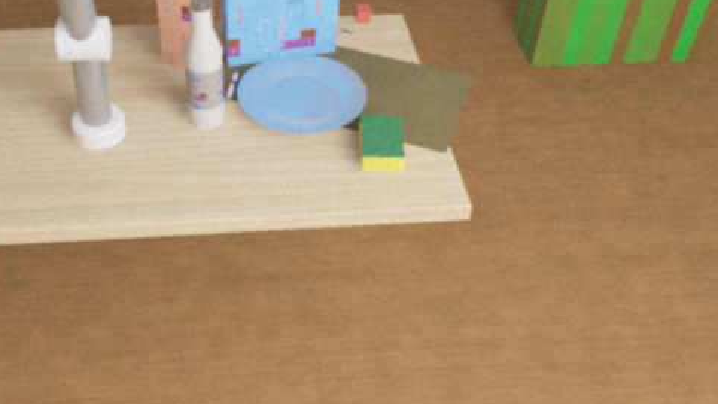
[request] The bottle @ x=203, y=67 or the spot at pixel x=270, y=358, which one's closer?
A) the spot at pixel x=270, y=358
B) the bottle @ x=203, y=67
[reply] B
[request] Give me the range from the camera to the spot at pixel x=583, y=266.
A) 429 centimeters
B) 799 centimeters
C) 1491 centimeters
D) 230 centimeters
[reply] D
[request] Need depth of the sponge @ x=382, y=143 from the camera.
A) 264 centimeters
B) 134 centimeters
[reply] B
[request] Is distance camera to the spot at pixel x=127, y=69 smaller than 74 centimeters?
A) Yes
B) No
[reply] B
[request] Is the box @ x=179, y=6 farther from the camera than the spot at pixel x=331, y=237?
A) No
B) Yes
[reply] A
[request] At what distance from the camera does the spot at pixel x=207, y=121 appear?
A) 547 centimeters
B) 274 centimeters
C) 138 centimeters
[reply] C
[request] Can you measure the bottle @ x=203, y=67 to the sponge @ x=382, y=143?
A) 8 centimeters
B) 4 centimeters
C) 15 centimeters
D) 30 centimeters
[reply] D
